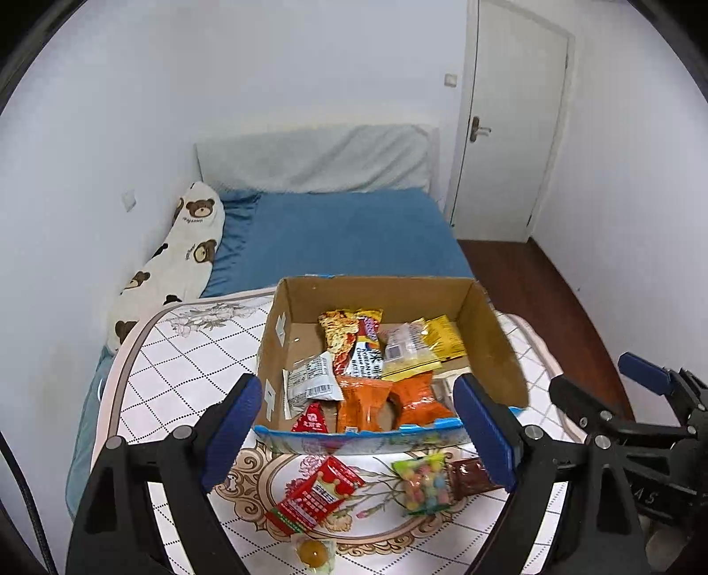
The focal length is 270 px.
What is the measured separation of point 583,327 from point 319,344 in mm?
1935

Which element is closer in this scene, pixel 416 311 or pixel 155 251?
pixel 416 311

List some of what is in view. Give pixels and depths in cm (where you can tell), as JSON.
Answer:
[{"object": "yellow candy", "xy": [312, 551]}, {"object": "blue bed", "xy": [345, 230], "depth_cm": 129.6}]

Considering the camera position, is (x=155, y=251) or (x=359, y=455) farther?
(x=155, y=251)

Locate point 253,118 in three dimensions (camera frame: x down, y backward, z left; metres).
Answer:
(-1.068, -1.268, 0.601)

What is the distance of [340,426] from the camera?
12.68 inches

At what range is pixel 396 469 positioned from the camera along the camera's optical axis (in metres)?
0.290

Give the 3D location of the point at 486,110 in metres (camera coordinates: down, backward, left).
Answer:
(-1.106, -1.175, -0.765)

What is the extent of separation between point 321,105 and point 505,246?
5.659 feet

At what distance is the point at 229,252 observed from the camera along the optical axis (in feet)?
4.034

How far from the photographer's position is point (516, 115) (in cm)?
116.4

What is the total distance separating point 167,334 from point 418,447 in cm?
44.9

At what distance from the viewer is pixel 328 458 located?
30.1 cm

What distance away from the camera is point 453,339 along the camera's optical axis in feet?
1.369

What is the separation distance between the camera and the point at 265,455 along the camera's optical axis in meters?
0.302

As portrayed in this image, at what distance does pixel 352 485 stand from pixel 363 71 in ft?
5.477

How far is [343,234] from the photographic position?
1.277 meters

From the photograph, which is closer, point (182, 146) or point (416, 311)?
point (416, 311)
